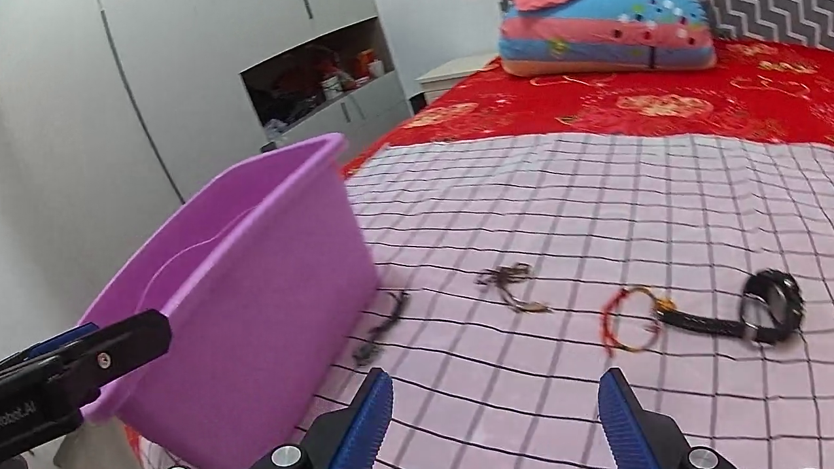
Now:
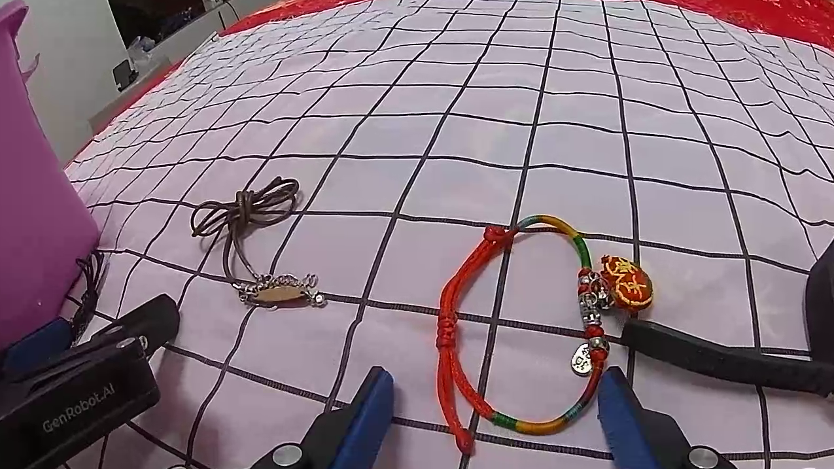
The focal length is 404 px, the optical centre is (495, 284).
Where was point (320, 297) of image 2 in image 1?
[551, 310]
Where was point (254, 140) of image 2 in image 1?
[487, 241]
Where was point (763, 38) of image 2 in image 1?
[775, 149]
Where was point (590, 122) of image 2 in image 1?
[654, 238]
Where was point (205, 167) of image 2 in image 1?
[459, 252]
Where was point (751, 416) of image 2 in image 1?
[708, 345]
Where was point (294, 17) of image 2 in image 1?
[453, 140]
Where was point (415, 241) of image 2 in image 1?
[586, 291]
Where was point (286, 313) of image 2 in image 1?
[537, 316]
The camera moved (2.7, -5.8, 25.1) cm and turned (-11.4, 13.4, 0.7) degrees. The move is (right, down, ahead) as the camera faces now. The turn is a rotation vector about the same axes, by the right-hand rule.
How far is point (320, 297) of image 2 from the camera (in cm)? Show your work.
Match in image 1: (551, 310)
Lens distortion: too large to triangulate
Estimated depth ≈ 13.8 cm
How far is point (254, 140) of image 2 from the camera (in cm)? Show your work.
Match in image 1: (487, 241)
Lens distortion: too large to triangulate
Estimated depth ≈ 20.6 cm
